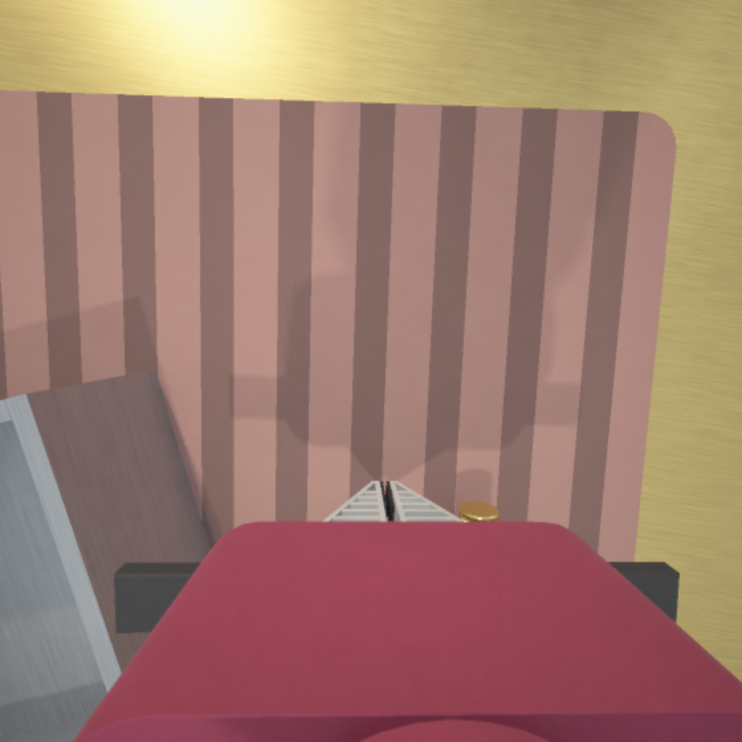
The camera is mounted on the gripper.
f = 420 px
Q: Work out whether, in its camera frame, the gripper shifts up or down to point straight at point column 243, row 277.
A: up
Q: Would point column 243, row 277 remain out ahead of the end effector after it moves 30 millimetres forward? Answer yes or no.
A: no
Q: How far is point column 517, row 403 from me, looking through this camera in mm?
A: roughly 179 millimetres
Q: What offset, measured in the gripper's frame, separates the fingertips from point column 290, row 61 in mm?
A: left 37 millimetres, then up 173 millimetres, then forward 12 millimetres
